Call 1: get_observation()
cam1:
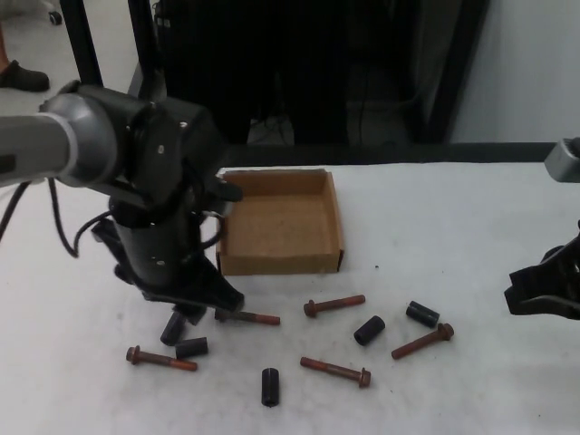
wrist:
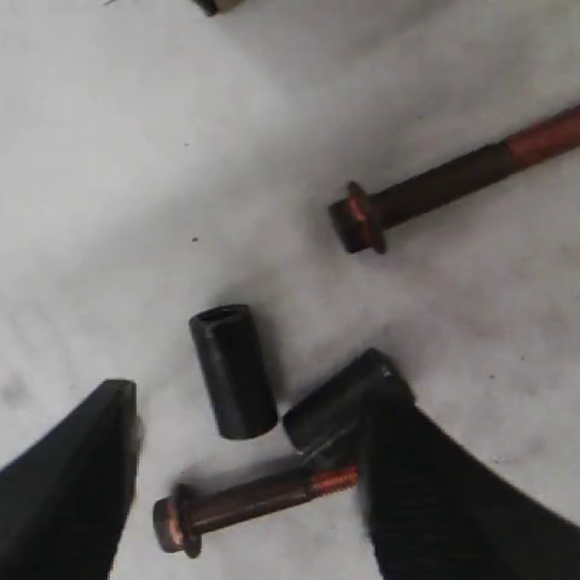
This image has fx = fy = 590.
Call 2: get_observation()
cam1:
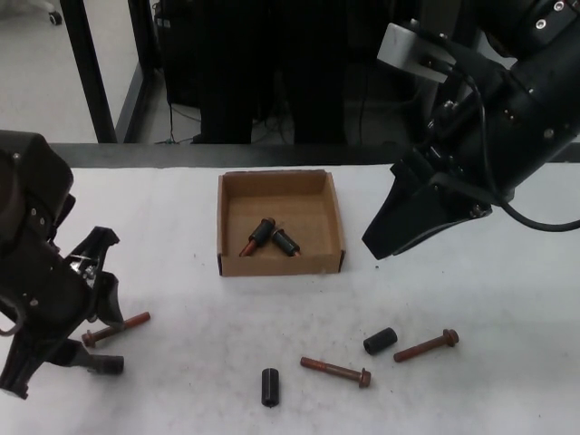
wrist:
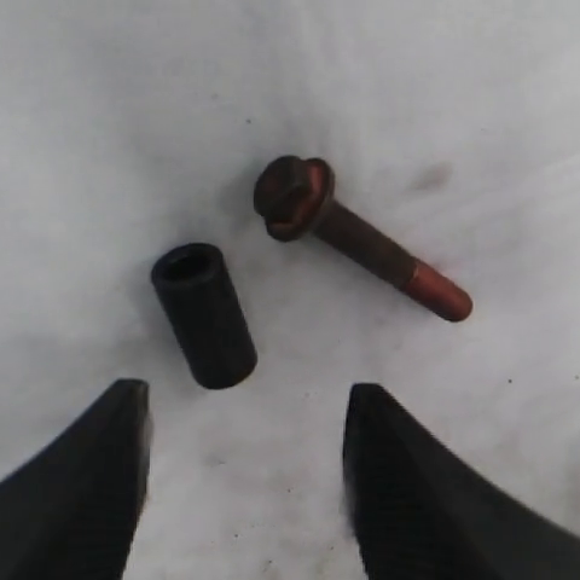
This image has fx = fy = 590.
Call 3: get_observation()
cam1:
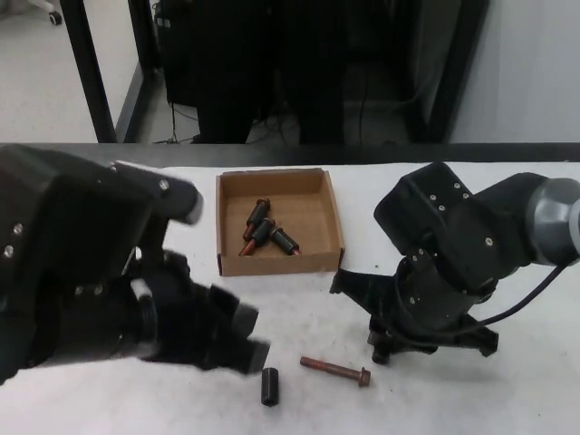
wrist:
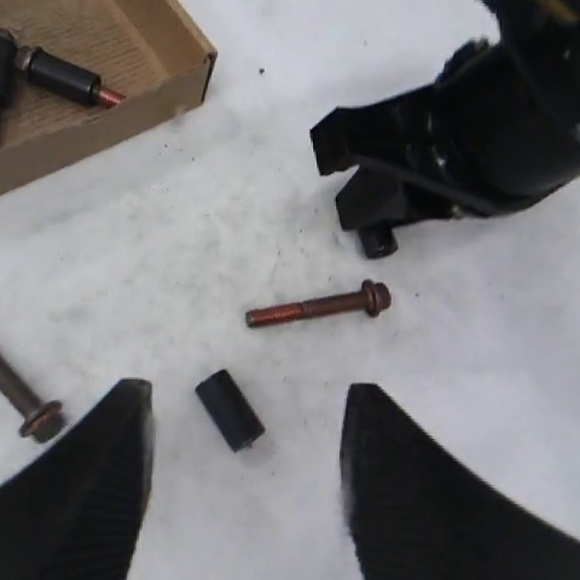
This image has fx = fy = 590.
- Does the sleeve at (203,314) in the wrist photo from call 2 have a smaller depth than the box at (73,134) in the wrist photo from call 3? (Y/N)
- Y.
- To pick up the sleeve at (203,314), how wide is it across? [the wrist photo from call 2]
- 1.7 centimetres.
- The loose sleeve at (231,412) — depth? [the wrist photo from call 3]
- 26.5 centimetres.
